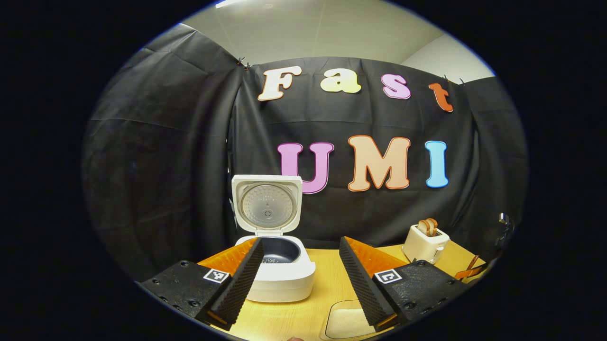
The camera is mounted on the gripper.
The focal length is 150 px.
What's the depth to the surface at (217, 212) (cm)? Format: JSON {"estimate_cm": 66.8}
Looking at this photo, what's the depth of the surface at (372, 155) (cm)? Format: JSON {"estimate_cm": 65.2}
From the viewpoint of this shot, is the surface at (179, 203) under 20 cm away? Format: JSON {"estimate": false}
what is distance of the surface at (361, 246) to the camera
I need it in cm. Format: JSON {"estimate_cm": 11.9}
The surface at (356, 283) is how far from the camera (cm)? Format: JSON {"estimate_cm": 7.8}
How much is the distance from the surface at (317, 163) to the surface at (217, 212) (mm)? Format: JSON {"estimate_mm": 586}
